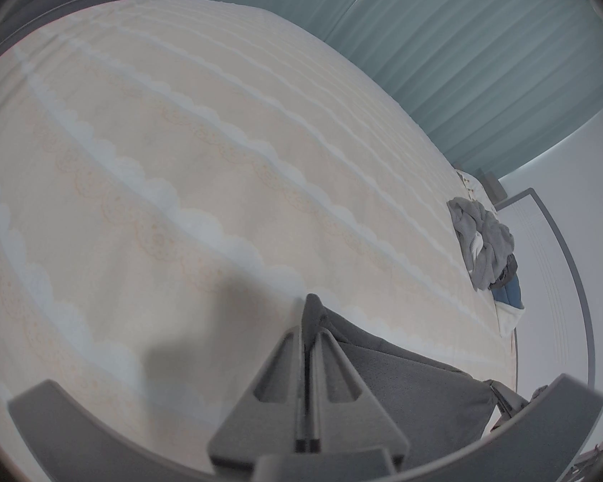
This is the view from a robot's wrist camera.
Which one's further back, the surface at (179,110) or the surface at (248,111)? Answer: The surface at (248,111) is more distant.
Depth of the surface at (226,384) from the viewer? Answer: About 0.070 m from the camera.
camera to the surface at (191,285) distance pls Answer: The surface at (191,285) sits about 0.079 m away.
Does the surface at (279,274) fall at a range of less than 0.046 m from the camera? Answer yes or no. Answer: No
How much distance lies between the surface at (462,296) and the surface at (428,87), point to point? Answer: Straight line: 1.393 m.
